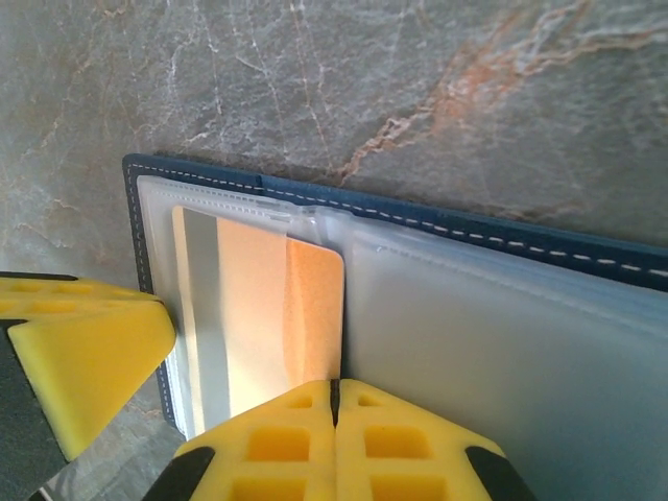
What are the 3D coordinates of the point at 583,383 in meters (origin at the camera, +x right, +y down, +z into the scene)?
(0.037, 0.021, 0.061)

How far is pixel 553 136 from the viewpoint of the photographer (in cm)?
6.0

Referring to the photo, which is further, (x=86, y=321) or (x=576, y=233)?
(x=86, y=321)

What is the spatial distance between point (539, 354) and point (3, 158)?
252 millimetres

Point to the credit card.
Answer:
[260,313]

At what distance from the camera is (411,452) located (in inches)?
2.78

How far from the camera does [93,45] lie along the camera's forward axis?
0.13 metres

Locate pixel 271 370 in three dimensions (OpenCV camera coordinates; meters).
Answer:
(-0.017, 0.031, 0.104)

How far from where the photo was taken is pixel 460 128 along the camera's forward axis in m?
0.07

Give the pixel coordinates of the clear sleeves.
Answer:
(501, 334)

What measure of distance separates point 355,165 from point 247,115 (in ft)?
0.10

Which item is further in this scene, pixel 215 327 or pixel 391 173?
pixel 215 327

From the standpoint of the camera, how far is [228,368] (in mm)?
116

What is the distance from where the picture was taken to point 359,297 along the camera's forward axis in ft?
0.27

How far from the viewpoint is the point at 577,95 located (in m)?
0.06

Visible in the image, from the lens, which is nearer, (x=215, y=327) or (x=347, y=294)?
(x=347, y=294)

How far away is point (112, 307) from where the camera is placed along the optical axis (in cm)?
11.1

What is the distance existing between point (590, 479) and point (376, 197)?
5.9cm

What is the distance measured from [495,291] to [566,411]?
0.070 feet
